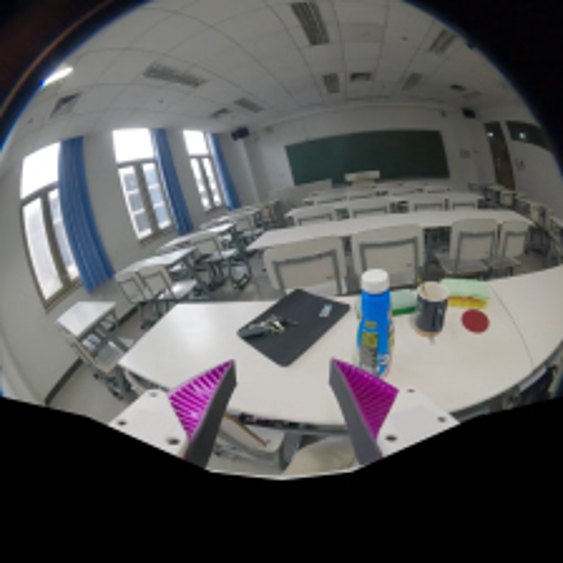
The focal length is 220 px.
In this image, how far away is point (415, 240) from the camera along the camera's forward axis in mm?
1010

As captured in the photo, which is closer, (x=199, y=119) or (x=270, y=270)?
(x=270, y=270)

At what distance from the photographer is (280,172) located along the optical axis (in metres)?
5.32

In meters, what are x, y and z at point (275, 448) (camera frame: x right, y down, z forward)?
(-0.021, 0.543, 0.555)

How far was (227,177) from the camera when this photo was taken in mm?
4727

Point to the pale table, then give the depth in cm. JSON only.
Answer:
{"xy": [227, 343], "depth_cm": 57.7}

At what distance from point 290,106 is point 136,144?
356.4 cm

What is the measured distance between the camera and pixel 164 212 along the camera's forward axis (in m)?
3.31

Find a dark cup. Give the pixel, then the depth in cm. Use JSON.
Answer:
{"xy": [433, 307], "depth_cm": 36.8}

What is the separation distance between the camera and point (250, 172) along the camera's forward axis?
16.337 feet

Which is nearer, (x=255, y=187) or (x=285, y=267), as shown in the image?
(x=285, y=267)

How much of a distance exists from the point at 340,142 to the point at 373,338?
575.6cm

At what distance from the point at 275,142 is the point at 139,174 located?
367.7 cm

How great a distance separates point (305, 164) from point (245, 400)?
5699mm

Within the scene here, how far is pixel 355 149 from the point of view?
4615 millimetres

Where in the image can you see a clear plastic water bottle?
(375,322)

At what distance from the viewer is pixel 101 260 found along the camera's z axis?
6.779 feet

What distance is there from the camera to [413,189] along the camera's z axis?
2.58 meters

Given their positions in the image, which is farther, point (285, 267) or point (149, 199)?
point (149, 199)

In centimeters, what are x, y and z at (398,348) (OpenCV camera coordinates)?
(25.0, 14.4, 40.8)

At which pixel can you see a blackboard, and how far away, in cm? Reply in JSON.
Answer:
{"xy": [370, 159], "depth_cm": 463.8}
